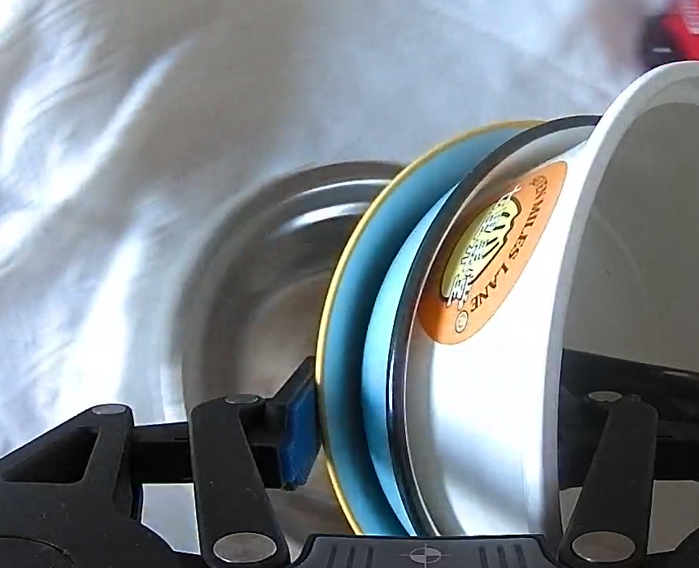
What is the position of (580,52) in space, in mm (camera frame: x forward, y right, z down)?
(380, 158, -159)

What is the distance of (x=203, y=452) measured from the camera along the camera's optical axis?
0.277 ft

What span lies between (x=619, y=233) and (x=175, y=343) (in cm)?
18.3

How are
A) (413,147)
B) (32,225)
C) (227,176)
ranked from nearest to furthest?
(32,225) < (227,176) < (413,147)

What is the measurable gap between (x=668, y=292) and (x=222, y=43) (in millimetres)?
238

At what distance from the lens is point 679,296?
175 millimetres

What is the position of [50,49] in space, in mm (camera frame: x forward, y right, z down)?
(238, -138, -100)

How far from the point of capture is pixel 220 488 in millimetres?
76

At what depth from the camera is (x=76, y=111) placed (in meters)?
0.248

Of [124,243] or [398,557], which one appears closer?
[398,557]

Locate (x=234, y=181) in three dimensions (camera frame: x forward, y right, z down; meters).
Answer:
(0.287, -0.055, -0.048)

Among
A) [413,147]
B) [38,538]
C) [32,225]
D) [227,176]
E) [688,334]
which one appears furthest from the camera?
[413,147]

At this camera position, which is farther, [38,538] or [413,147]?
[413,147]

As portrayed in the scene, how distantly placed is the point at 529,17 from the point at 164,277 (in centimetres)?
28.4

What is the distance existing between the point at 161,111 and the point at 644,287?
217mm

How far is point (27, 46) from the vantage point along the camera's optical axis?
23.3 centimetres

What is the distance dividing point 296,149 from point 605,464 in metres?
0.254

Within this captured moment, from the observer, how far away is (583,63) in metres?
0.382

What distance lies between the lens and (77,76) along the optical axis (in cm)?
24.5

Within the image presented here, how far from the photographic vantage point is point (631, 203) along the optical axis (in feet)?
0.535

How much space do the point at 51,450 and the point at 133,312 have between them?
180 mm

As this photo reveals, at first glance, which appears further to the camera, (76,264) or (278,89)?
(278,89)

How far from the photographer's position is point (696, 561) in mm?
55
